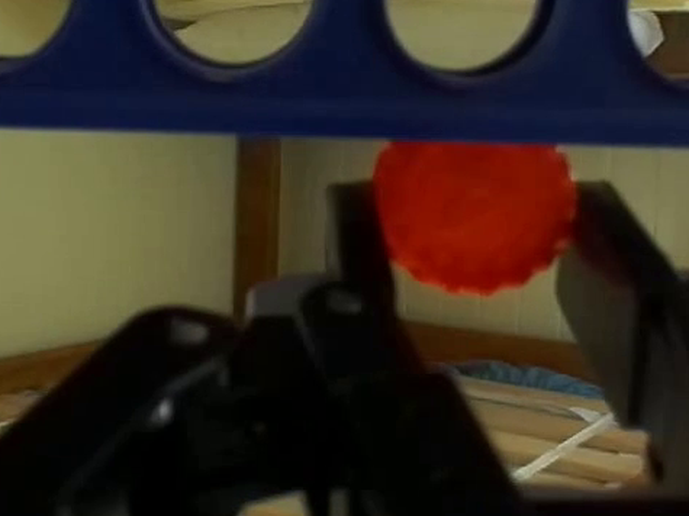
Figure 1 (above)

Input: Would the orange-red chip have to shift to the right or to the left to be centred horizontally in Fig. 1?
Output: left
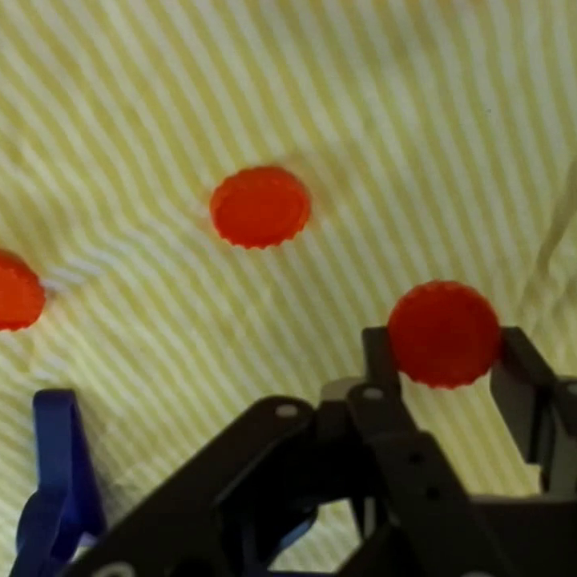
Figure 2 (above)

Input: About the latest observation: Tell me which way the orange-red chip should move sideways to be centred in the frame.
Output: left
